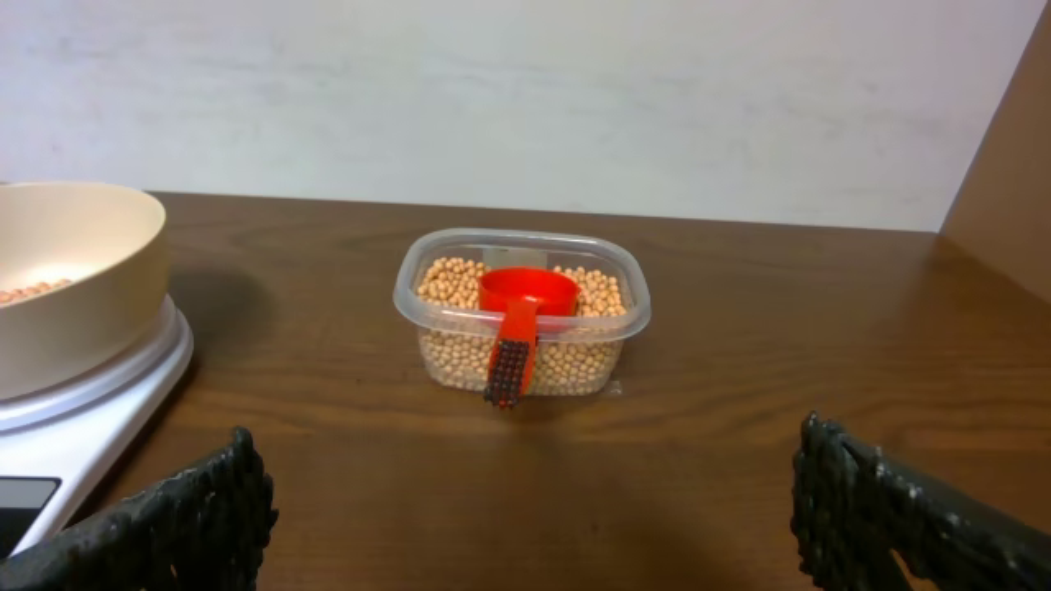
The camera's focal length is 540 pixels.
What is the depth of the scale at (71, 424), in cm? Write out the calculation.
Real span ≈ 5.0 cm
Edges: (37, 391), (118, 455)
Apparent span = √((118 - 37)² + (455 - 391)²) = 103 px
Depth = focal length × real span / apparent span = 540 × 5.0 / 103 = 26.2 cm
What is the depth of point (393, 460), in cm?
30.2
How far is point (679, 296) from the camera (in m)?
0.478
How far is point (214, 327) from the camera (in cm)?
39.7
